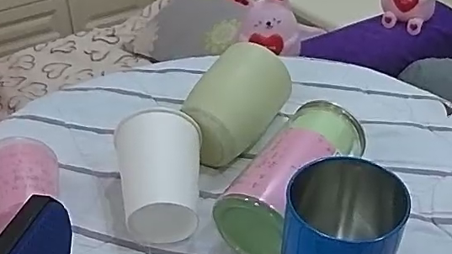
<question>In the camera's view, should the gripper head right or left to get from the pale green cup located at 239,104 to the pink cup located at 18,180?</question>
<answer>left</answer>
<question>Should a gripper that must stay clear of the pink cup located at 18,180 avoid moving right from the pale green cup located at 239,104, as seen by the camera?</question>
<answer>no</answer>
